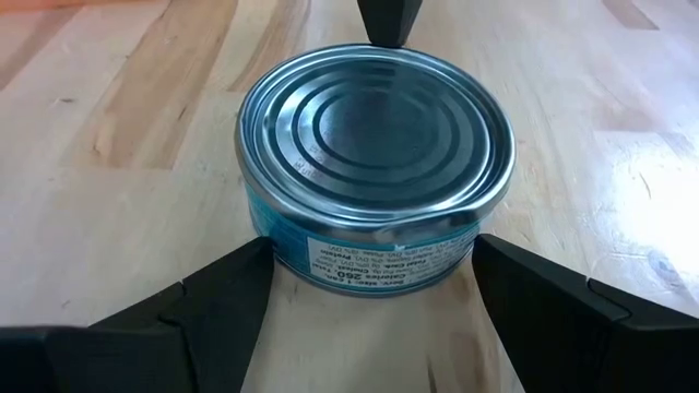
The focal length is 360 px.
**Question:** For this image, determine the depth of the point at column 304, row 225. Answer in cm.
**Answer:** 8.9 cm

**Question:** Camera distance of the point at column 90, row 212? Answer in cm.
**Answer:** 12.6 cm

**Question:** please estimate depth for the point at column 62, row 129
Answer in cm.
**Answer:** 15.1 cm

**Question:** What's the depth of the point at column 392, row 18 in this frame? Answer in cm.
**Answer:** 12.0 cm

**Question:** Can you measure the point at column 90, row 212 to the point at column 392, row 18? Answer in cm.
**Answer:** 12.7 cm

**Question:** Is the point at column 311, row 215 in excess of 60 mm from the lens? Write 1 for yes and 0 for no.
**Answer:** 1

